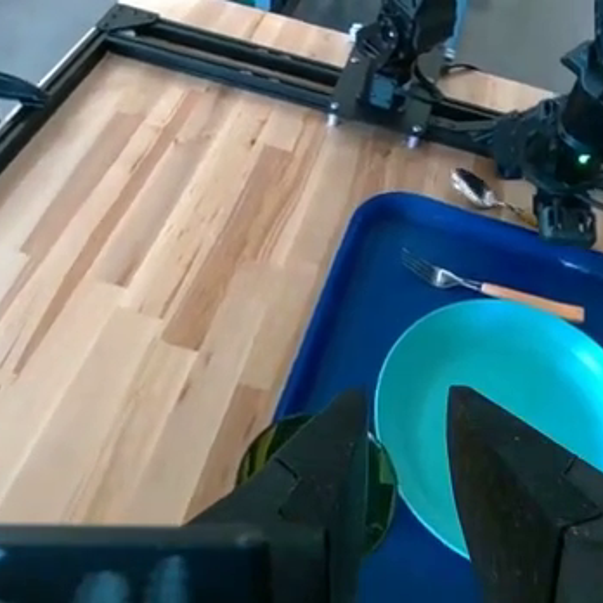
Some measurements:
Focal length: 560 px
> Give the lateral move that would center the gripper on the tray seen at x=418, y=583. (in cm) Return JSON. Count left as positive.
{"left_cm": -3.3}
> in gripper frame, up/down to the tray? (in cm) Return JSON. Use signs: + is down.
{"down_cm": 29.5}
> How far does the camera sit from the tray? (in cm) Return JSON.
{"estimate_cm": 44.3}
